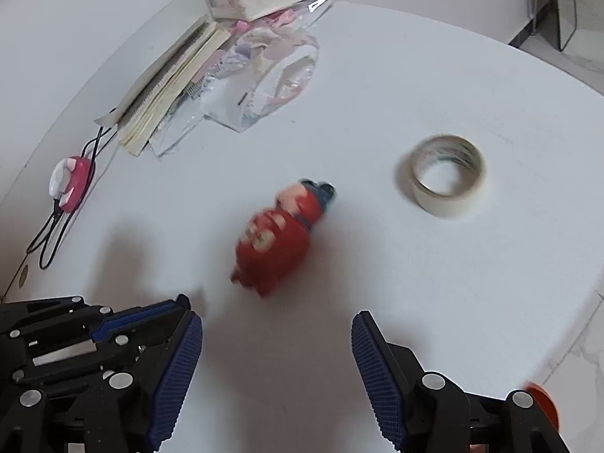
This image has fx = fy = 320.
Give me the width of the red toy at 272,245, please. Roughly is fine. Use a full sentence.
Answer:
The real width of the red toy at 272,245 is roughly 4 centimetres.
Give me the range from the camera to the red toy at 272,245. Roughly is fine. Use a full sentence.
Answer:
The red toy at 272,245 is at a depth of 18 centimetres.
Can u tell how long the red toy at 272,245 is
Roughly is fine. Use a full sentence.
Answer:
End to end, the red toy at 272,245 spans about 7 centimetres.
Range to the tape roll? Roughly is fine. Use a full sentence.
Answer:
Measured from the camera, the tape roll is 17 centimetres away.
